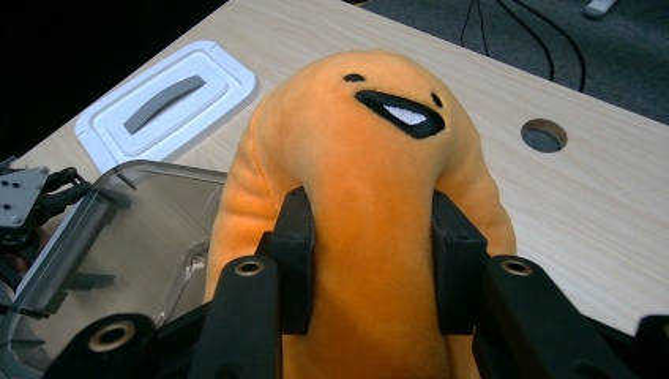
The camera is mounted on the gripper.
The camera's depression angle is 61°.
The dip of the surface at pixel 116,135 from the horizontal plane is 2°.
